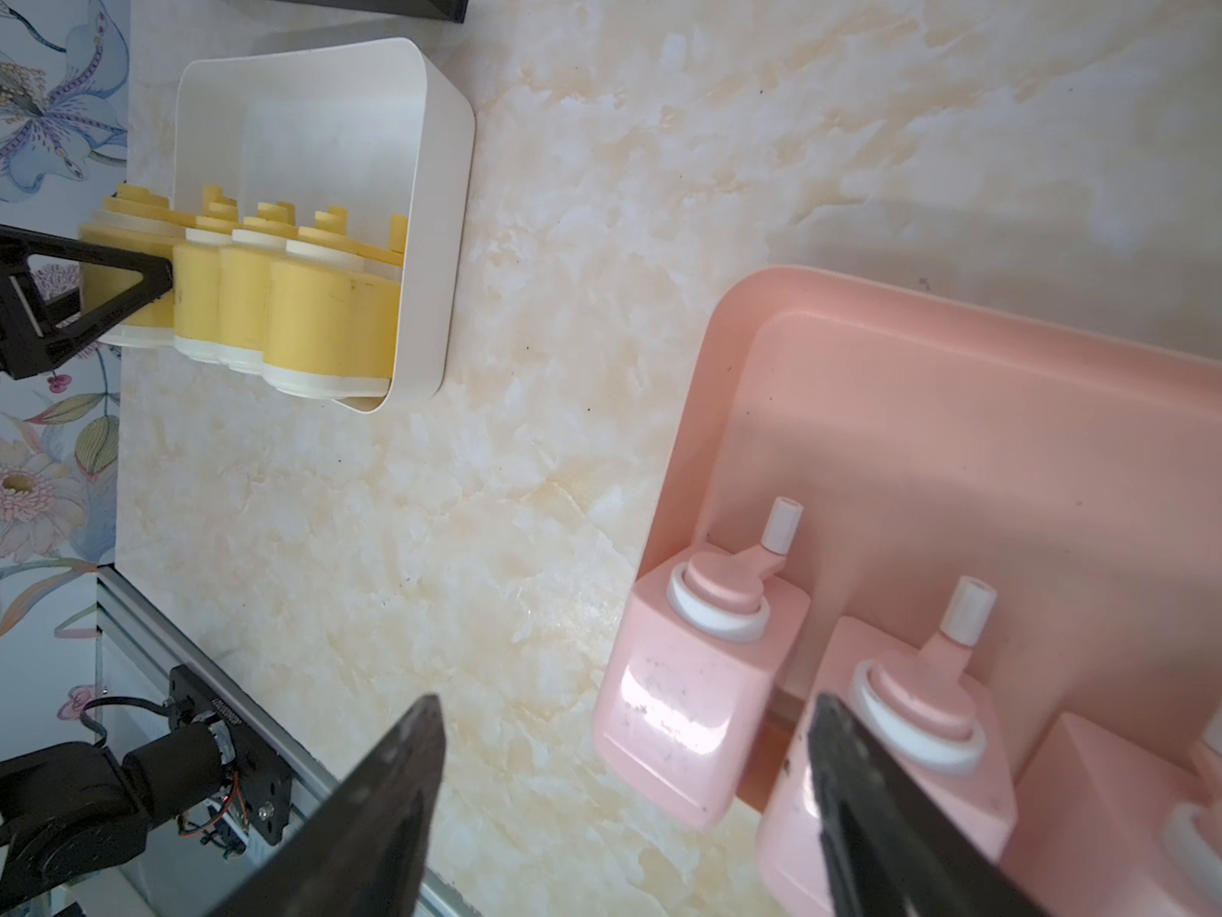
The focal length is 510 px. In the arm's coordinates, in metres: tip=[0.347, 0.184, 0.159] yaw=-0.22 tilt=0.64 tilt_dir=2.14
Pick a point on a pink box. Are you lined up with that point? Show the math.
Pink box: pixel (1022, 380)
Where the gripper would land, going straight down: (744, 601)
Offset right in the picture ≈ 0.081 m
Offset up in the picture ≈ 0.069 m
Picture right, in the arm's axes = (cos(yaw), sin(yaw)) = (cos(-0.22), sin(-0.22)) = (0.976, -0.218)
Picture up, in the arm's axes = (-sin(yaw), cos(yaw)) = (0.218, 0.976)
Move = offset right × picture right + offset up × picture up = 0.081 × (0.976, -0.218) + 0.069 × (0.218, 0.976) = (0.094, 0.050) m
Target = tip + move = (0.347, 0.184) + (0.094, 0.050) = (0.441, 0.234) m
Distance to move = √(0.094² + 0.050²) = 0.106 m
Lined up (within 0.02 m)? 0.106 ≥ 0.02, so no
